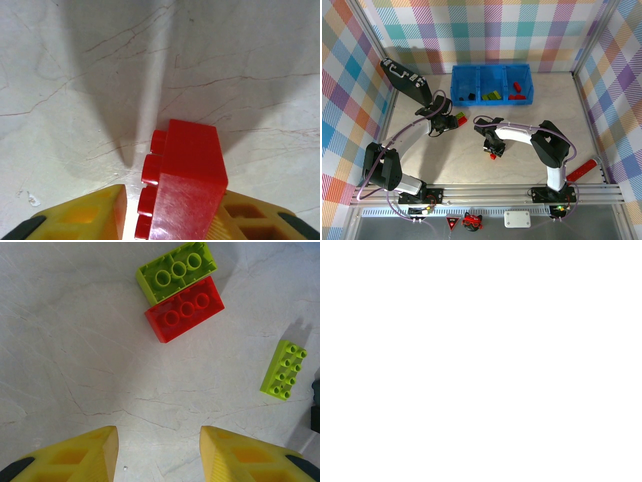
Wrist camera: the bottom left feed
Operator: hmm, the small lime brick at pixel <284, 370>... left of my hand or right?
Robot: right
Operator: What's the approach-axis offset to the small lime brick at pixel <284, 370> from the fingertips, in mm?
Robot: 123 mm
